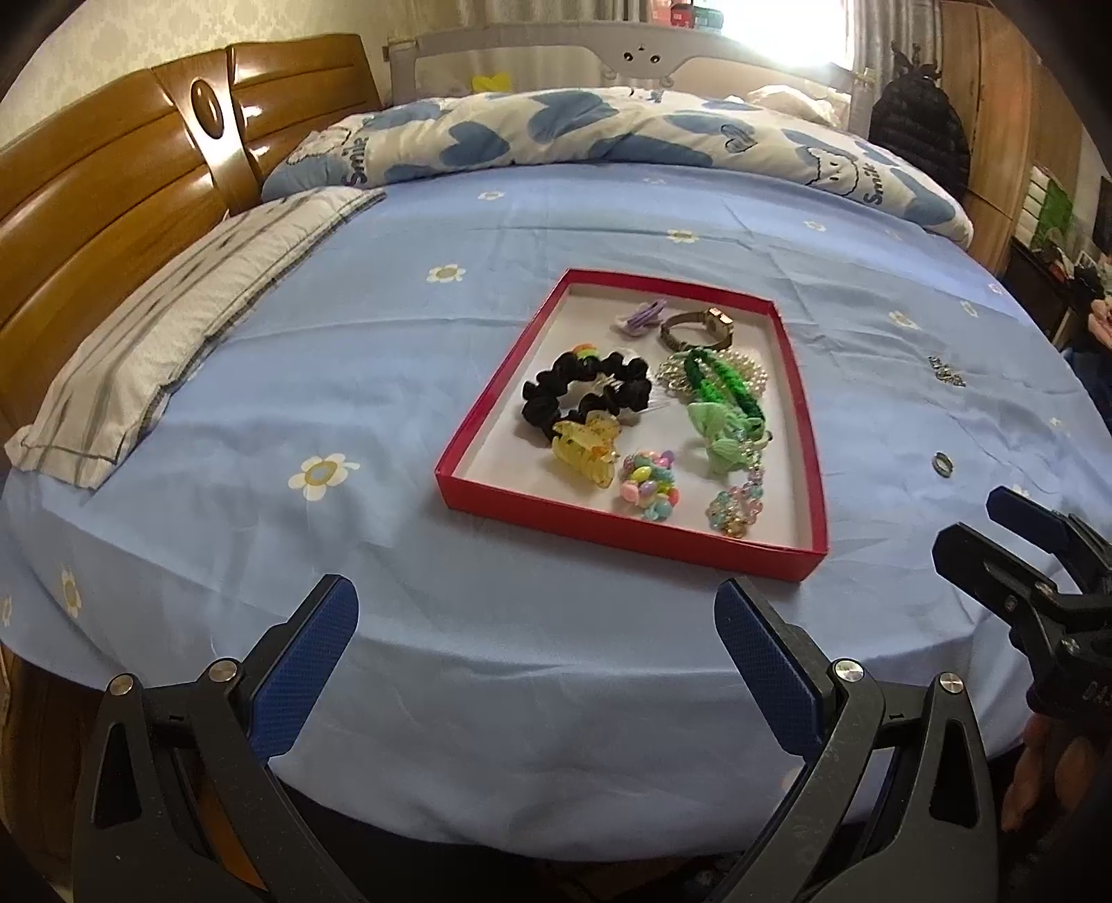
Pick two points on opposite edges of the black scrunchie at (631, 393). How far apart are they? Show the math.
Real size ~ 8.8 cm
Edges: (523, 407), (648, 366)
Apparent size = sqrt((648 - 523)**2 + (407 - 366)**2) = 132 px
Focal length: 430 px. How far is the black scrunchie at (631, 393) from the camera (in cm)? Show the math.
Depth = focal length * real size / apparent size = 430 * 8.8 / 132 = 28.7 cm
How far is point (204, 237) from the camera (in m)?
0.625
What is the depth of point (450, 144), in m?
0.726
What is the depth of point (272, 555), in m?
0.217
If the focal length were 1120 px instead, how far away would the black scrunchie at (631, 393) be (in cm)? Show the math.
Depth = focal length * real size / apparent size = 1120 * 8.8 / 132 = 74.7 cm
